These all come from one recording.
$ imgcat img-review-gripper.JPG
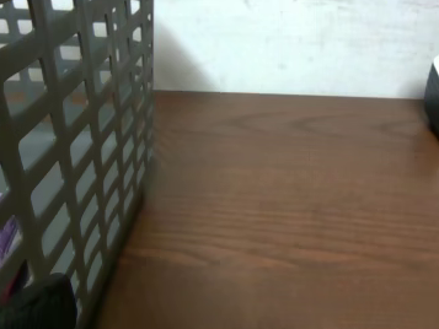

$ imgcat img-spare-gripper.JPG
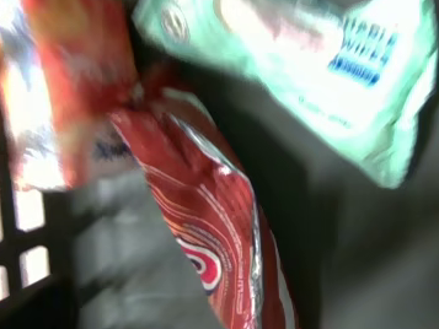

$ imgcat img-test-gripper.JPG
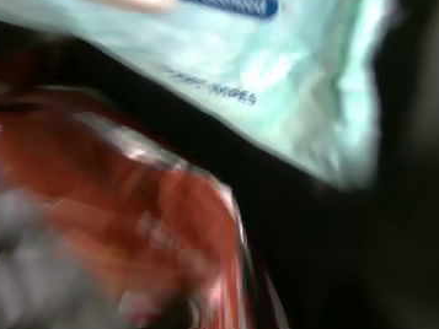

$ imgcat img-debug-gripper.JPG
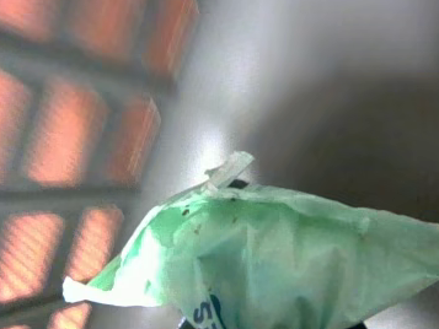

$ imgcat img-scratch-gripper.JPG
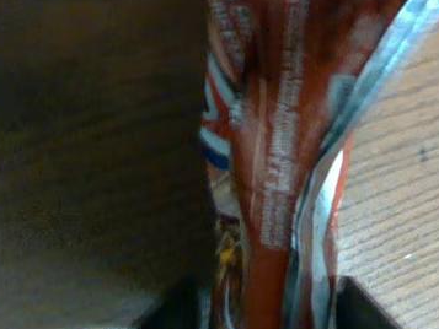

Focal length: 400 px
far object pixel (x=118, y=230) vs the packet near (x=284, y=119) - pixel (x=118, y=230)
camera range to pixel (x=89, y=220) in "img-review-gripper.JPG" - 23.6 centimetres
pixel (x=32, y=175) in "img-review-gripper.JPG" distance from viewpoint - 16.6 centimetres
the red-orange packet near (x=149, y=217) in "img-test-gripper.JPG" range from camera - 10.6 centimetres
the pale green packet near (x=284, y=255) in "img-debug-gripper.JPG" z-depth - 6.8 centimetres
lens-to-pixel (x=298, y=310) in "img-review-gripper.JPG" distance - 28.5 centimetres
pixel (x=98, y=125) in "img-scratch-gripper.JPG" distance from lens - 8.1 centimetres
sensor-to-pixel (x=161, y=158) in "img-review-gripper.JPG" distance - 45.8 centimetres
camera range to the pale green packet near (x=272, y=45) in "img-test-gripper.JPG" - 7.3 centimetres
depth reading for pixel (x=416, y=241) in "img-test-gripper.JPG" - 11.0 centimetres
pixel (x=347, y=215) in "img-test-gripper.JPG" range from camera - 11.5 centimetres
